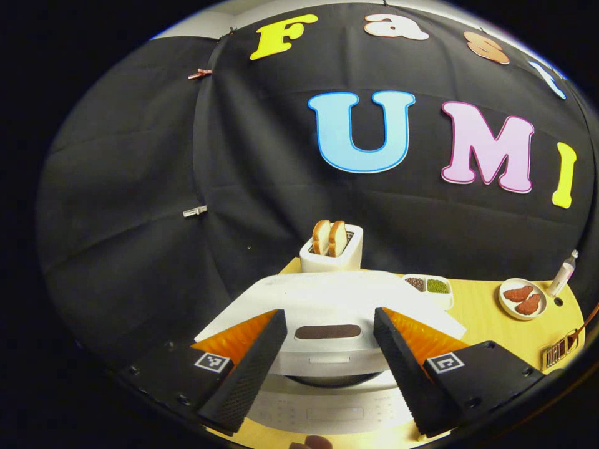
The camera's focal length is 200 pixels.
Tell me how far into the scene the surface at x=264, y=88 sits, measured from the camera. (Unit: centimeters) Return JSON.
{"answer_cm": 55.3}

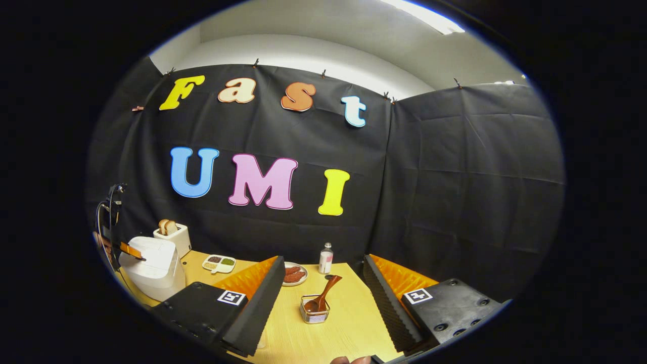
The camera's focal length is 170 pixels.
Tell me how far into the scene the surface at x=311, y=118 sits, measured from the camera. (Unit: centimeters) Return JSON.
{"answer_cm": 89.2}

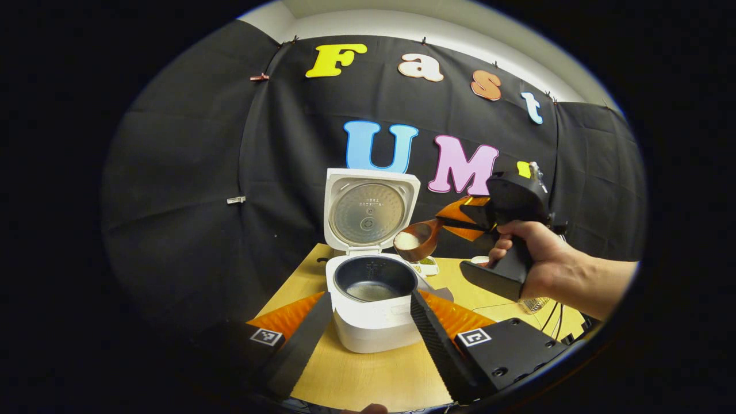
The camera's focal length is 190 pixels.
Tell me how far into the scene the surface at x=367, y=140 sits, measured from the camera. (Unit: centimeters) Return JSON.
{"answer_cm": 75.9}

